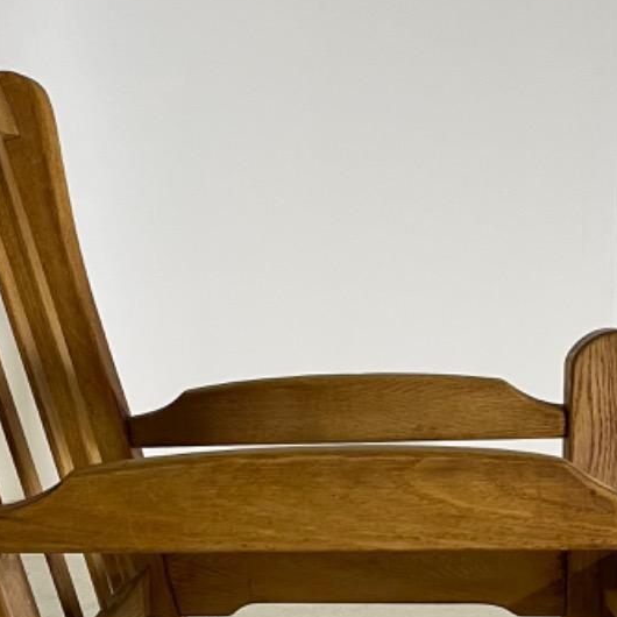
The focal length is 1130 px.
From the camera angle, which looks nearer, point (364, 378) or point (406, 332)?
point (364, 378)

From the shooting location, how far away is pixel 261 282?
2.78m

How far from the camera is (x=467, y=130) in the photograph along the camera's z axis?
2723 millimetres

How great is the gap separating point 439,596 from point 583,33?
1.79 meters

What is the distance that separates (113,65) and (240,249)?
0.52 meters

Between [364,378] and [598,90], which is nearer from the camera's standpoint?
[364,378]

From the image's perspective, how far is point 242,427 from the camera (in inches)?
52.8

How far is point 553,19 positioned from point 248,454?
2106 millimetres

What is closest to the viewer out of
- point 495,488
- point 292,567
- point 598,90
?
point 495,488

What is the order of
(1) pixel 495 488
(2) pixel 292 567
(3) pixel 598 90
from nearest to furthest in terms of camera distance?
(1) pixel 495 488
(2) pixel 292 567
(3) pixel 598 90

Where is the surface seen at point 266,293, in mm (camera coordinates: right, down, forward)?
(-103, -32, 2784)

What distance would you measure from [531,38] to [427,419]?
1.61 m

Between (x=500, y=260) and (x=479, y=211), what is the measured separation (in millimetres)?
127

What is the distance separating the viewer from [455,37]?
272 cm

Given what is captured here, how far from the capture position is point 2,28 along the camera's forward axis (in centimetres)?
265

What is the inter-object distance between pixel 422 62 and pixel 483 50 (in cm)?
15

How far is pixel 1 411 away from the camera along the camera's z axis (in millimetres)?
1048

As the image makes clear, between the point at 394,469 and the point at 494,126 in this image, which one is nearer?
the point at 394,469

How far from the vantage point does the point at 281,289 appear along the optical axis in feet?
9.12

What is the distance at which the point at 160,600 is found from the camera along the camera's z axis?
51.6 inches

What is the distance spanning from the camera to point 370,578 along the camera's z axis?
128 centimetres

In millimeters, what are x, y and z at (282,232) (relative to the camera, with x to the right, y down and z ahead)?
(-62, -180, 2771)

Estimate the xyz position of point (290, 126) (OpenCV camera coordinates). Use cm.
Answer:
(-4, -43, 276)
